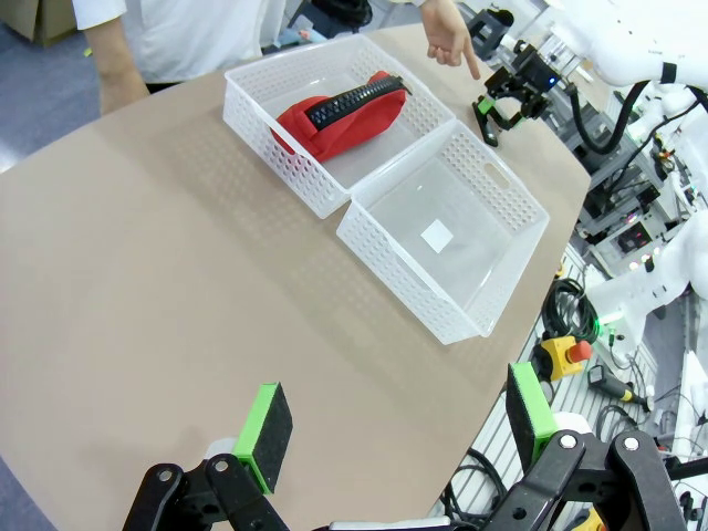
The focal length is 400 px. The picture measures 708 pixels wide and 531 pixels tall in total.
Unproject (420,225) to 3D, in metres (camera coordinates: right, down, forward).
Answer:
(0.090, -0.064, 0.547)

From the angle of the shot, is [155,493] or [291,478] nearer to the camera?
[155,493]

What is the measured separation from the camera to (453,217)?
58.5 centimetres

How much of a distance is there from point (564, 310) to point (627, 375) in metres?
0.291

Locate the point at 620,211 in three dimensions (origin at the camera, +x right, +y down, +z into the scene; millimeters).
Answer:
(1752, -397, 2242)

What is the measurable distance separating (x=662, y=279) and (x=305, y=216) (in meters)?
0.730

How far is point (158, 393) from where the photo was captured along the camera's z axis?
0.321m

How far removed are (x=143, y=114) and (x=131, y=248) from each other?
7.65 inches

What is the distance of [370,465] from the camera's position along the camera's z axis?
376 millimetres

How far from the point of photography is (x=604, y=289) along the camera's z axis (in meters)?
0.825

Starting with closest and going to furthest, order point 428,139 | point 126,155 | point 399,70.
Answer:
point 126,155 < point 428,139 < point 399,70

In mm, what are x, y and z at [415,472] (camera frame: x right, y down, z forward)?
(64, 216, 391)

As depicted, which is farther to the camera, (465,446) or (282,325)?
(465,446)

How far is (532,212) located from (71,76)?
1.991 meters

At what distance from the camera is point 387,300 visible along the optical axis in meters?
0.472

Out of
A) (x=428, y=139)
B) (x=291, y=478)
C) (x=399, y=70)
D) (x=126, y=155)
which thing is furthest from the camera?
(x=399, y=70)

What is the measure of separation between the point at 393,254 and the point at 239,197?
0.188 meters

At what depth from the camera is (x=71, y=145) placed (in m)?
0.374

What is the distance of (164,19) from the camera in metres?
0.517

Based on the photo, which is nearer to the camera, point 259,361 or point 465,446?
point 259,361

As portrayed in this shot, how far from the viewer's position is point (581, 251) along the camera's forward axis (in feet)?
7.979

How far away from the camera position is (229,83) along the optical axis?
0.419m

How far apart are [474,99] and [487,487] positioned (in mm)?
770
